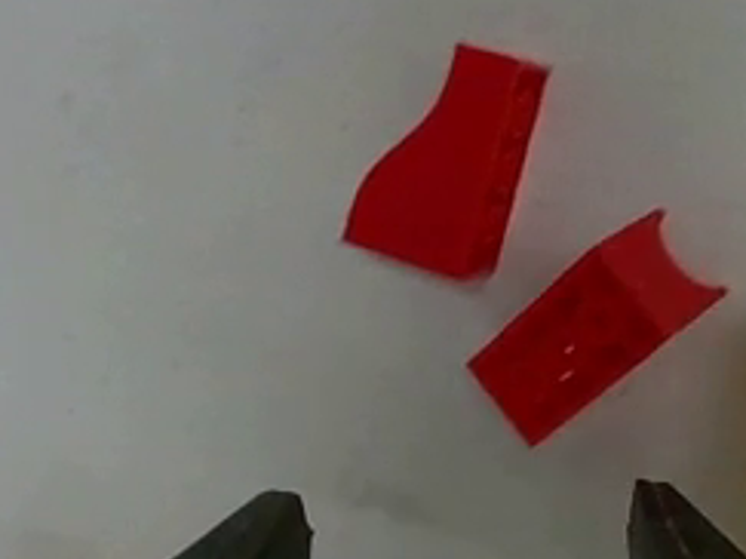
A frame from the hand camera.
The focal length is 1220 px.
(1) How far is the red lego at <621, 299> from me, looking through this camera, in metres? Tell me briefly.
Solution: The distance from the camera to the red lego at <621, 299> is 0.161 m.
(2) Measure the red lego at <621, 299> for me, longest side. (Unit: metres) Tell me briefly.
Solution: The maximum extent of the red lego at <621, 299> is roughly 0.032 m.
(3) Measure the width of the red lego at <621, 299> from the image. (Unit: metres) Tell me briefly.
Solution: From the image, the width of the red lego at <621, 299> is estimated at 0.015 m.
